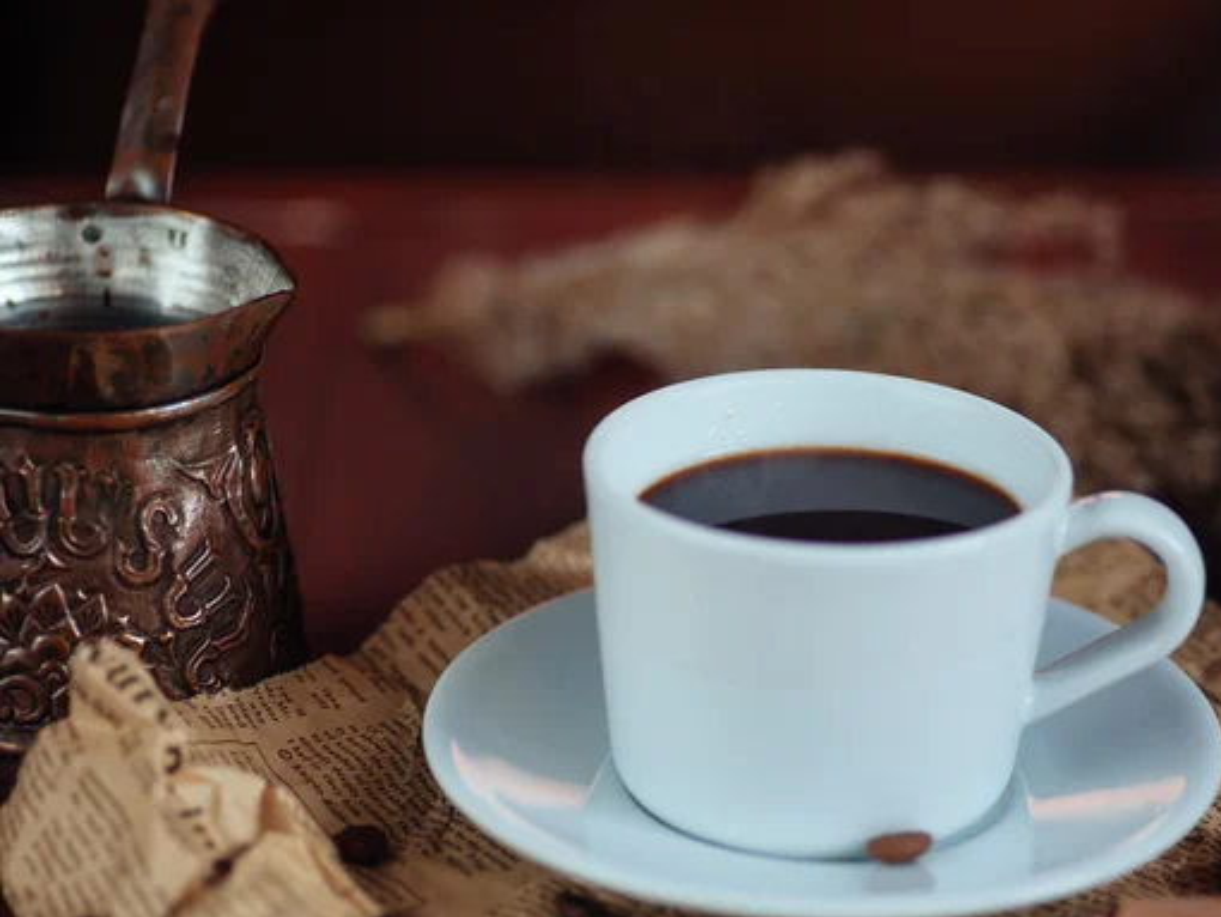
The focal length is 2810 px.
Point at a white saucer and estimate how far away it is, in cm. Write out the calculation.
Pixel: (611, 843)
Edge pixels: (432, 764), (1200, 815)
Size in the image = sqrt((1200 - 432)^2 + (815 - 764)^2) = 770 px
True size ≈ 13.2 cm
Depth = focal length * true size / size in the image = 2810 * 13.2 / 770 = 48.2 cm
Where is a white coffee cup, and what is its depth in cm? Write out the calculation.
Pixel: (843, 623)
Edge pixels: (599, 642), (1203, 585)
Size in the image = sqrt((1203 - 599)^2 + (642 - 585)^2) = 607 px
True size ≈ 10.0 cm
Depth = focal length * true size / size in the image = 2810 * 10.0 / 607 = 46.3 cm
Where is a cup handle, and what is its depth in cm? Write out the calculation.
Pixel: (1143, 628)
Edge pixels: (1045, 717), (1164, 506)
Size in the image = sqrt((1164 - 1045)^2 + (717 - 506)^2) = 242 px
True size ≈ 4.1 cm
Depth = focal length * true size / size in the image = 2810 * 4.1 / 242 = 47.6 cm
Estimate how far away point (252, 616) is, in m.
0.533
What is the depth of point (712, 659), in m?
0.456
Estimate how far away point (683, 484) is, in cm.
49.9
